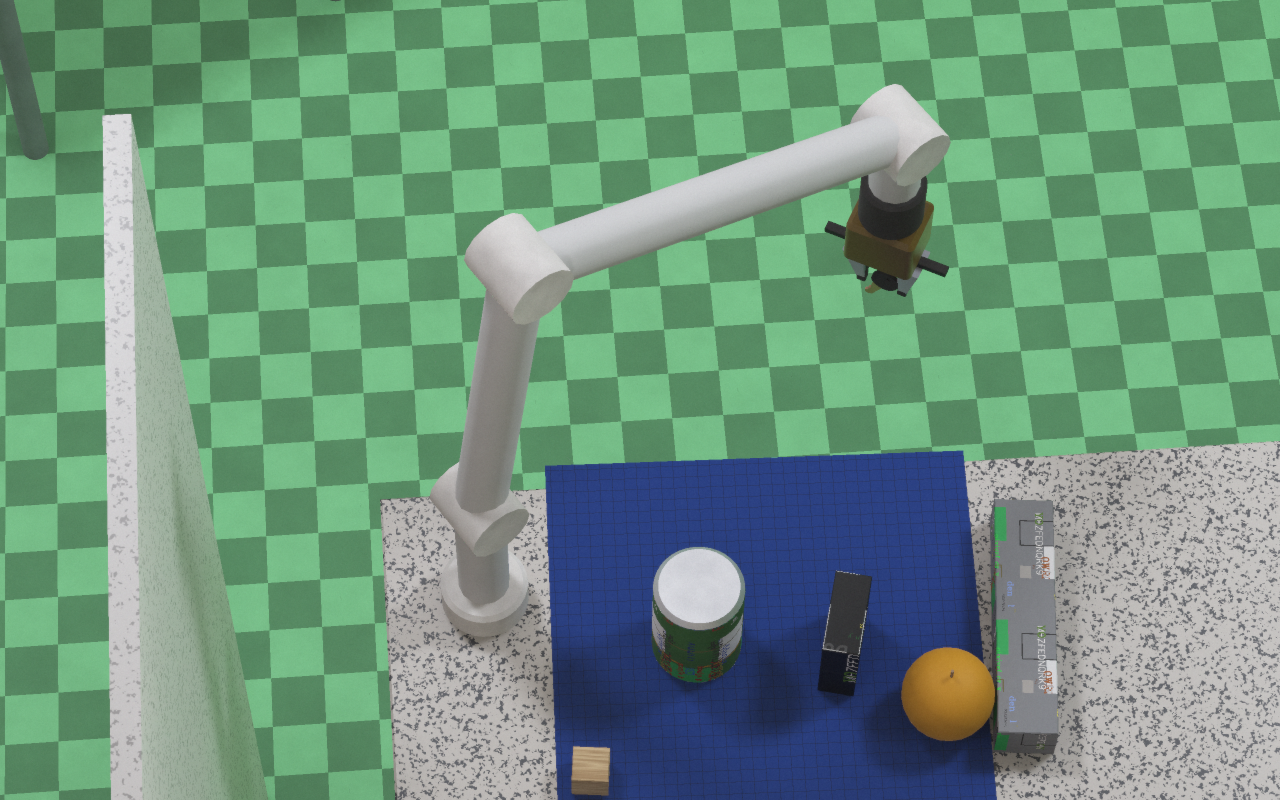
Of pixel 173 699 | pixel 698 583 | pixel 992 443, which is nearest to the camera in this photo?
pixel 173 699

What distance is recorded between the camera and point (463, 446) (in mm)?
2940

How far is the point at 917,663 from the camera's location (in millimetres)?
3087

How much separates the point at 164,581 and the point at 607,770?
49.7cm

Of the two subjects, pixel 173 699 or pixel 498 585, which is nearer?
pixel 173 699

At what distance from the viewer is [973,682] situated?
3067mm

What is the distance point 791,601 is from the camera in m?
3.17

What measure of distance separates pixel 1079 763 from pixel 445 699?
52.0 cm

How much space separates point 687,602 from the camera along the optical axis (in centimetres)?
305.1

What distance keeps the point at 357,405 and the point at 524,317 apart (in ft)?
4.16

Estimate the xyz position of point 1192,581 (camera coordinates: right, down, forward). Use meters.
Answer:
(0.461, 0.151, 3.186)

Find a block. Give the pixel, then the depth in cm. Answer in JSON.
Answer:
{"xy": [590, 770], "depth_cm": 306.8}

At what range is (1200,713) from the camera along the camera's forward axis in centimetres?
312.9

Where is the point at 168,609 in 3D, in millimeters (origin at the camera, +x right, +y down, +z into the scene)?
(-338, 150, 2739)

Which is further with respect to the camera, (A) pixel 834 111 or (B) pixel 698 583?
(A) pixel 834 111

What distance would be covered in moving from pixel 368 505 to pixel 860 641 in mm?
988

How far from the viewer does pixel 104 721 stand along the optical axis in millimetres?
3821

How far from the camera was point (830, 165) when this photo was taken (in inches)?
115.20
